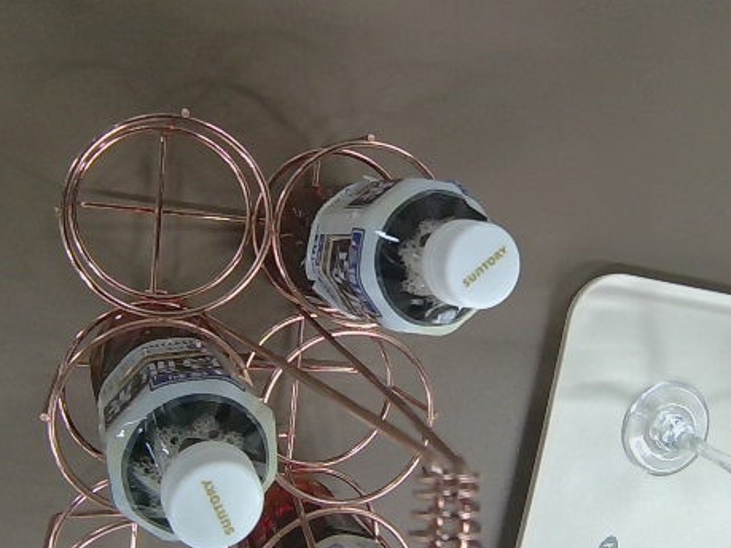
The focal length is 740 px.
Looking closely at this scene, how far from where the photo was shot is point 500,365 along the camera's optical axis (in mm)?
494

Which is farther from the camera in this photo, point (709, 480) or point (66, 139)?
point (709, 480)

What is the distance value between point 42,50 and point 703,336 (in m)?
0.465

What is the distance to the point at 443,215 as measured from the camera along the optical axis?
0.287m

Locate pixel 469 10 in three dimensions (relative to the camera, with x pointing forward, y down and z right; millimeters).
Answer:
(457, -162, 64)

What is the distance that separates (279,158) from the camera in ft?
1.455

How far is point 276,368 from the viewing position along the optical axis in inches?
18.00

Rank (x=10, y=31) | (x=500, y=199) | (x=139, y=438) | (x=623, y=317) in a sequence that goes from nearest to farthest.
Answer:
(x=139, y=438), (x=10, y=31), (x=500, y=199), (x=623, y=317)

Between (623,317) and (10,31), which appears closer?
(10,31)

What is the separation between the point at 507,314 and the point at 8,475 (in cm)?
31.9

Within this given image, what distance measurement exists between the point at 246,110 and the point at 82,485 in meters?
0.234

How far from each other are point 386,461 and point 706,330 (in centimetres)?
24.9

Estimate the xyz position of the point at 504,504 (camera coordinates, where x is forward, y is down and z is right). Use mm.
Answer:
(509, 160, 96)

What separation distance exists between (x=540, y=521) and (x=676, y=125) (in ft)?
0.951

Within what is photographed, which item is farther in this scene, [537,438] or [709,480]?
[709,480]

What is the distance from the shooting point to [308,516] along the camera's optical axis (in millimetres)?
364

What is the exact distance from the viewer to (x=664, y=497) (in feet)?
1.764

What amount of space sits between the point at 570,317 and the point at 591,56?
171 millimetres

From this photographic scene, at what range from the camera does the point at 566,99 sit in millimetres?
479

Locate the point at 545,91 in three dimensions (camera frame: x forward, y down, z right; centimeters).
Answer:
(47.5, -11.7, 11.6)

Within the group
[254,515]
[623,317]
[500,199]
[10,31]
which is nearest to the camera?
[254,515]

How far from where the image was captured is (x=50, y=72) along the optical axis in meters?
0.410

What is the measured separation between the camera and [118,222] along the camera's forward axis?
1.404 feet
